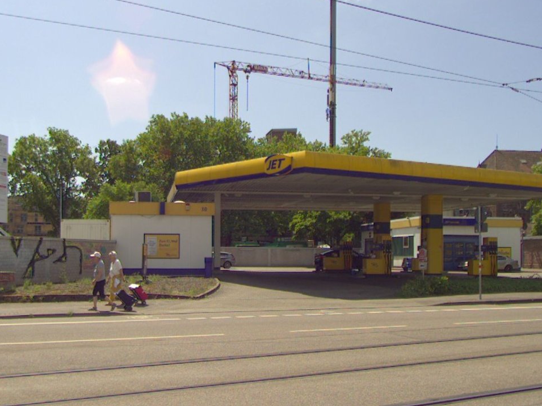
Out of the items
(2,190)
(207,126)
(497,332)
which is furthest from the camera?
(207,126)

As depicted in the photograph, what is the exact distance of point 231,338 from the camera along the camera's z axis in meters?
9.22

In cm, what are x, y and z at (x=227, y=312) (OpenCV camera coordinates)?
(-110, 262, 1381)

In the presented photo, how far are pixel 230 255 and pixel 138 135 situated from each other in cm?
3049

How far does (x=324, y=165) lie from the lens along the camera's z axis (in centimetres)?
2469

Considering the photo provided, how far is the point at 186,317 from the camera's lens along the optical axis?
12610 mm

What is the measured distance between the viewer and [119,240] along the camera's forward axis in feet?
89.0

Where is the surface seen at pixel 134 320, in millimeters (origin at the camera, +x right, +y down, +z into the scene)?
(-2913, 2404, 11548)

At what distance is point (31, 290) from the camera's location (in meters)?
16.1

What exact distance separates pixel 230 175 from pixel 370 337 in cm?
1775

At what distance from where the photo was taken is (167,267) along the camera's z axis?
27627 mm

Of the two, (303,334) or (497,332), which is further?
(497,332)

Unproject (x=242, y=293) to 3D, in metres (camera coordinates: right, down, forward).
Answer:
(-1.04, 3.07, 19.66)

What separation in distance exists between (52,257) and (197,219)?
26.6 ft

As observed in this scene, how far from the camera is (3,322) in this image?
10.8 metres

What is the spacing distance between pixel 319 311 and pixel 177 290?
6.04 meters

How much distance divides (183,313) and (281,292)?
7805 millimetres

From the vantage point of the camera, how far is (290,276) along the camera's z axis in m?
27.1

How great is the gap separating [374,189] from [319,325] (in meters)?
23.4

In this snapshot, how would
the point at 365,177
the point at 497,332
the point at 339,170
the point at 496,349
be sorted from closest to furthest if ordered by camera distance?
the point at 496,349
the point at 497,332
the point at 339,170
the point at 365,177

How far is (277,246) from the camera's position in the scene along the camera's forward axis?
6104 cm

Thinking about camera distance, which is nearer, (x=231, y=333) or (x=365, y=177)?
(x=231, y=333)
